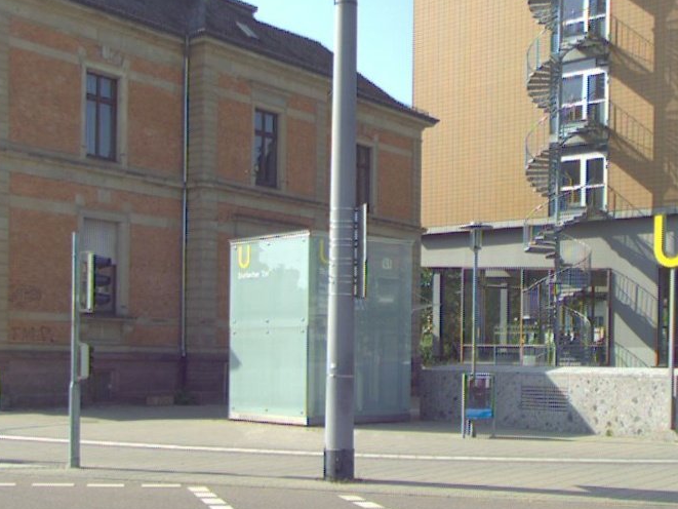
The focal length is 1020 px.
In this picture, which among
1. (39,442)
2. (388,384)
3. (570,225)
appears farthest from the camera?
(570,225)

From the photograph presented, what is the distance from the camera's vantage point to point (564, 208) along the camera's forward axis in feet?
146

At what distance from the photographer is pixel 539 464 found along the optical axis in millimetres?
16004

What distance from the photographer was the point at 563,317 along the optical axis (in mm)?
45546

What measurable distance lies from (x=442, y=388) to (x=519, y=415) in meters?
2.33

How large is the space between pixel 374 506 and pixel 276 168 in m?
23.4

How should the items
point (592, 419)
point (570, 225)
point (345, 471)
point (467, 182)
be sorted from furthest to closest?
point (467, 182) > point (570, 225) > point (592, 419) > point (345, 471)

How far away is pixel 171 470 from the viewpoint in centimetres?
1476

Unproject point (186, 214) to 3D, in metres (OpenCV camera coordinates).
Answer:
(-4.70, -1.14, 31.26)

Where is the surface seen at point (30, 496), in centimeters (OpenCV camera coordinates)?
(-361, 270, 1151)

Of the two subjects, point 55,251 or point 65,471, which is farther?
point 55,251

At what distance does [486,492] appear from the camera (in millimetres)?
13231

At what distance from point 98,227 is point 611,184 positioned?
24784 mm

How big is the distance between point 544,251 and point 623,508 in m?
36.0

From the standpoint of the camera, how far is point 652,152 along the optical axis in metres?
44.3

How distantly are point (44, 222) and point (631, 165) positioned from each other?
27.0m

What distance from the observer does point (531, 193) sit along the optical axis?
47.6 meters

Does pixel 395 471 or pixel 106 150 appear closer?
pixel 395 471

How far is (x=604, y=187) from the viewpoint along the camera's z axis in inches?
1773

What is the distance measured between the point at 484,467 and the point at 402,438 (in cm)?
406

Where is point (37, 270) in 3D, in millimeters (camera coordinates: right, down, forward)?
(-8125, 418, 27064)

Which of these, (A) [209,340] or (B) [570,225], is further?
(B) [570,225]

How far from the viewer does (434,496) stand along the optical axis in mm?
12794
